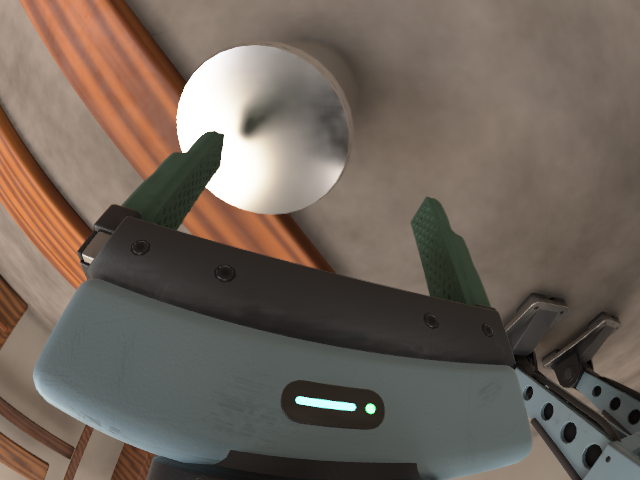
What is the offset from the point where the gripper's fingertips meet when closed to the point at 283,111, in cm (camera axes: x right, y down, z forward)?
(-2.1, -3.4, -1.0)

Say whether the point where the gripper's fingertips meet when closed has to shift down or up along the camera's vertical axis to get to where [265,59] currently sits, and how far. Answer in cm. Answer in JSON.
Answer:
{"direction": "up", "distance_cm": 5.7}

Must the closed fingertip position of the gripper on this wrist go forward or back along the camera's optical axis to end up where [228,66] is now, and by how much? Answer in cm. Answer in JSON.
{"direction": "back", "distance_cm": 2.3}

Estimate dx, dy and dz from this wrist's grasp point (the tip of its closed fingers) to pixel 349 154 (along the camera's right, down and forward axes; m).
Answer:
(0.014, -0.014, 0.003)

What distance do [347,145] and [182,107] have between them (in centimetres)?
9.8

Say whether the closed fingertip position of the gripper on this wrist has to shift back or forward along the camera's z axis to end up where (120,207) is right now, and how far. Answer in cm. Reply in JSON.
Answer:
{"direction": "back", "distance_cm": 7.5}

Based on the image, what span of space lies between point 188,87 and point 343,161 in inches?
3.84

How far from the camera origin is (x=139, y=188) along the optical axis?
0.286 feet

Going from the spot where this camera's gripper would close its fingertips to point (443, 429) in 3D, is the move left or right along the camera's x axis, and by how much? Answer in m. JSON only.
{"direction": "right", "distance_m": 0.022}

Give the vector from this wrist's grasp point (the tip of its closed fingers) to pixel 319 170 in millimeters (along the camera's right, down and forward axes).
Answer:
(-3, -7, 9)

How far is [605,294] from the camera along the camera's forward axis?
13.38 inches

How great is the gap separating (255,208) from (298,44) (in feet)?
0.38

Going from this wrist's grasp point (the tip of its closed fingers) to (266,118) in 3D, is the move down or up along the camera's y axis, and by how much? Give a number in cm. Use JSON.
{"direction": "up", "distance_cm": 3.2}

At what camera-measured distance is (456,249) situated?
0.392ft

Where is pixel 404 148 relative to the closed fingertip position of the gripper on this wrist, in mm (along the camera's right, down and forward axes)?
(82, -60, 125)

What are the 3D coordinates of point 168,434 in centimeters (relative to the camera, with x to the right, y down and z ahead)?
(-2.3, 2.9, 3.3)

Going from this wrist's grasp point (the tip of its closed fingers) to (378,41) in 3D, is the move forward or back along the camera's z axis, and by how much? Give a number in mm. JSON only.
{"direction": "forward", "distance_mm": 62}

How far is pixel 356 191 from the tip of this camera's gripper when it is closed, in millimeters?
173

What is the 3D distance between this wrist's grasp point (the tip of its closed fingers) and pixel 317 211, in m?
0.20

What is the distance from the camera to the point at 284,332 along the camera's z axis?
0.05 meters
